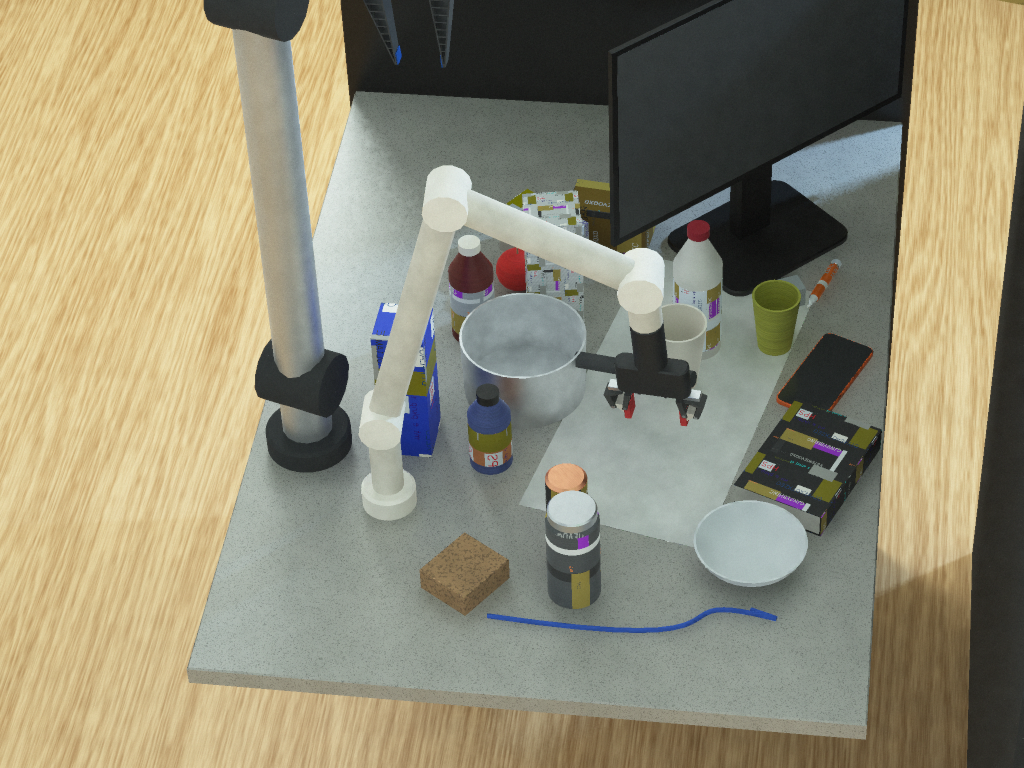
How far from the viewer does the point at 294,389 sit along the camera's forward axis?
3.586 metres

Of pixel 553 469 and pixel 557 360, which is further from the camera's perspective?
pixel 557 360

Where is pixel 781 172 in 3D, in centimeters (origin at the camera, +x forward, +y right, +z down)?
(409.4, 39.7, -31.1)

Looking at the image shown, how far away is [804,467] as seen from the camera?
3599 mm

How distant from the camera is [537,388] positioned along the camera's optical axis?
12.031 feet

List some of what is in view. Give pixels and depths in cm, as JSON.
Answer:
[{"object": "monitor", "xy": [743, 118], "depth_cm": 380.1}, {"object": "bowl", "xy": [750, 543], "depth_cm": 354.6}]

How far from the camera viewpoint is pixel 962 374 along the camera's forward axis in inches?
202.18

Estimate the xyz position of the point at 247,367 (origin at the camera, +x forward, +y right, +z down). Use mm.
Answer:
(5217, -496, -31)

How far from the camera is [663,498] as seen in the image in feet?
11.858

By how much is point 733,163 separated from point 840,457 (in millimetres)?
478

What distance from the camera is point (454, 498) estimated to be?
362.9cm

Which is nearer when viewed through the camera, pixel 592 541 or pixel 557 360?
pixel 592 541

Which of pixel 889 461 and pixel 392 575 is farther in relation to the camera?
pixel 889 461

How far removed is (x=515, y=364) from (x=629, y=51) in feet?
1.585

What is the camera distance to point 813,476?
11.766 ft

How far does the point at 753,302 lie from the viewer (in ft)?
12.329

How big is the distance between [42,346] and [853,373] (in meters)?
2.033

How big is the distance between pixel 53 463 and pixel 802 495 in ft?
6.274
